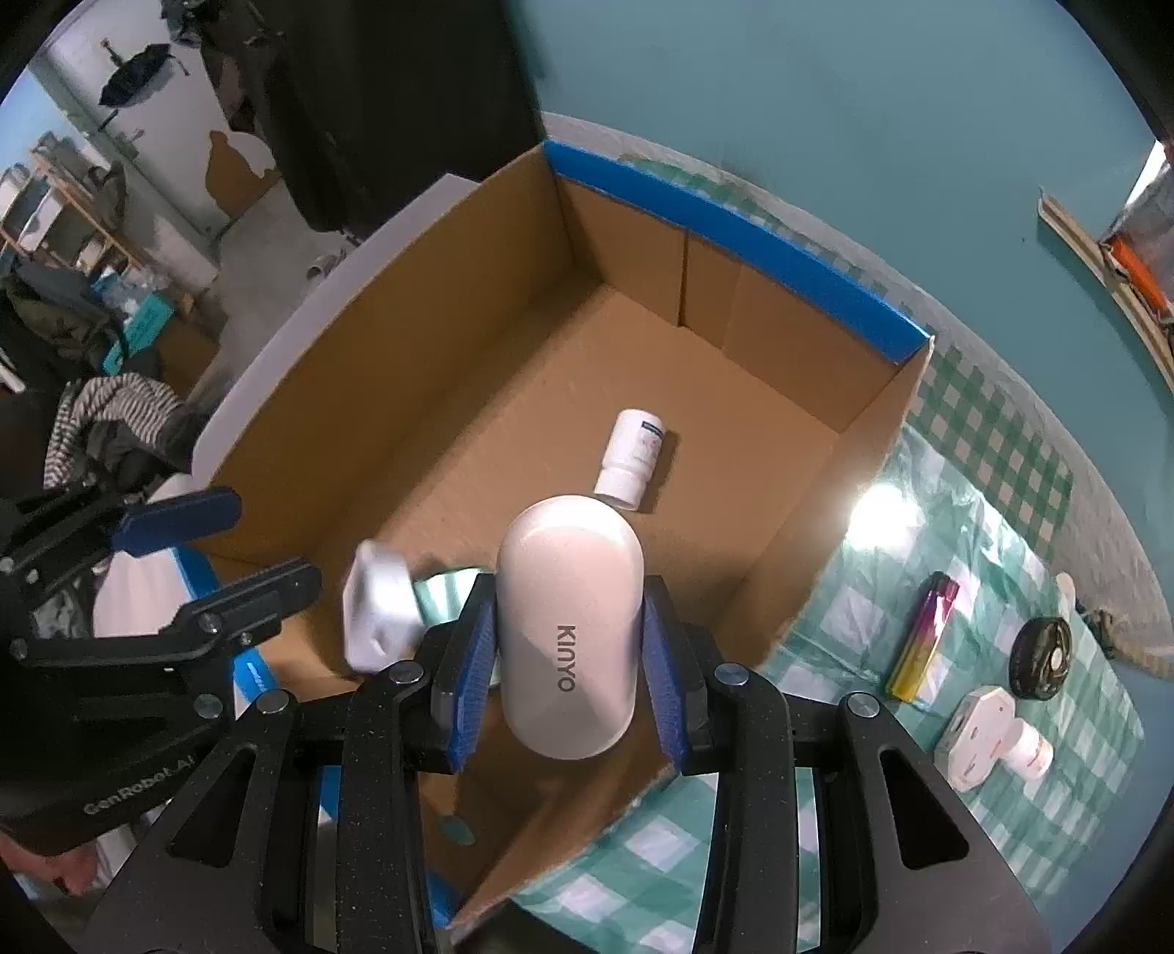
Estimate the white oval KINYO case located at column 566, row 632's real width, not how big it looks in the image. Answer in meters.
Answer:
0.034 meters
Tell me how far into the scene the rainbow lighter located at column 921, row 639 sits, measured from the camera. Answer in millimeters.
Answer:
187 millimeters
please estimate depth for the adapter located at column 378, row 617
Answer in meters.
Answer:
0.186 meters
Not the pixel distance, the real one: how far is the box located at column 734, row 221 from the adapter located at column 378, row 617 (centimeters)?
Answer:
23.9 centimeters
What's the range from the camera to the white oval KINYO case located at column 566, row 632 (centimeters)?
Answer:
10.1 centimeters
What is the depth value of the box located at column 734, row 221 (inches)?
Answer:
6.6 inches
